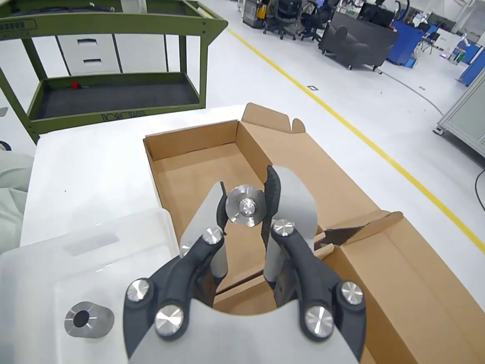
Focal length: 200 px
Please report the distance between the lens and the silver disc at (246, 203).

approx. 4.5 inches

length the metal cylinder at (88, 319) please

approx. 2.2 inches

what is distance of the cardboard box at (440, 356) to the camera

approx. 9.8 inches

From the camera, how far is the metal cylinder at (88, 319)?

approx. 8.7 inches

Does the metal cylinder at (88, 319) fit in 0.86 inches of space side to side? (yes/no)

no

